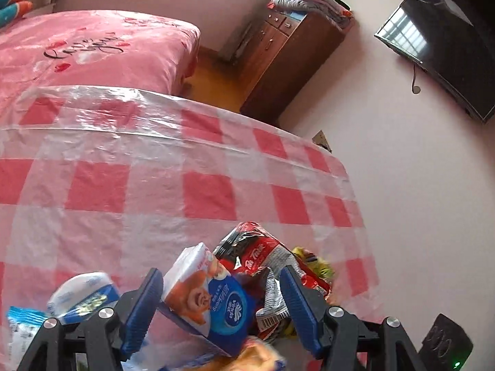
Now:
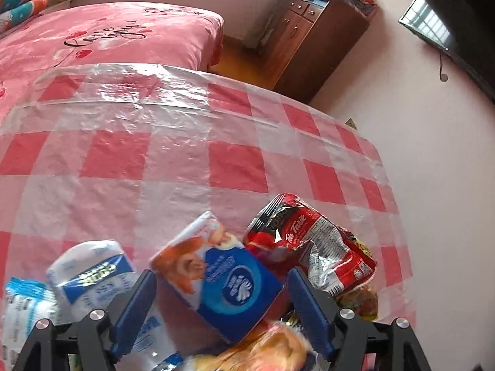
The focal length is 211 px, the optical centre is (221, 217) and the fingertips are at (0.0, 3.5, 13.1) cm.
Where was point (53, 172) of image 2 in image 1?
[39, 203]
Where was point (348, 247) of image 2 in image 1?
[304, 272]
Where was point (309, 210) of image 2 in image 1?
[267, 238]
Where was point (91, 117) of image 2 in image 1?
[72, 147]
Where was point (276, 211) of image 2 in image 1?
[237, 240]
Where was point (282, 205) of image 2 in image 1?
[243, 235]
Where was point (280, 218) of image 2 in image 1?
[240, 246]
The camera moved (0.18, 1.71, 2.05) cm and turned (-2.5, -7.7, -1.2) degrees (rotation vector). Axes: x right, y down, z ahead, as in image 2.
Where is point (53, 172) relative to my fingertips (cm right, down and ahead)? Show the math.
Same point in image 1: (39, 203)
Lens distortion: too large to triangulate
Depth: about 13.8 cm
Right of the camera: about -14.8 cm
Down from the camera: about -3.9 cm
From the fingertips = (right, down, depth) - fingertips = (-14.8, -3.9, 13.8) - (0.0, 3.5, 13.1) = (-14.8, -7.4, 0.7) cm
Is that point where the fingertips would close? no
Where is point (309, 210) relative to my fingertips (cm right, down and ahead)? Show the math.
Same point in image 1: (267, 238)
Lens distortion: small
With the camera's turn undone = (267, 238) rotated by (2.5, 7.7, 1.2) degrees = (297, 231)
Parallax in y = 231 - 210 = 21 px
Pixels from centre = 231 - 217 = 14 px
Depth = (focal length * move down - pixels from centre * move ahead) / parallax = (211 * 1.71 - 14 * 2.05) / 21 = (360.81 - 28.7) / 21 = 332.11 / 21 = 15.8 cm
Right of the camera: about 7.0 cm
Down from the camera: about -0.5 cm
From the fingertips = (right, down, depth) - fingertips = (7.0, -0.5, 15.8) - (0.0, 3.5, 13.1) = (7.0, -4.0, 2.7) cm
Is that point where the fingertips would close? no
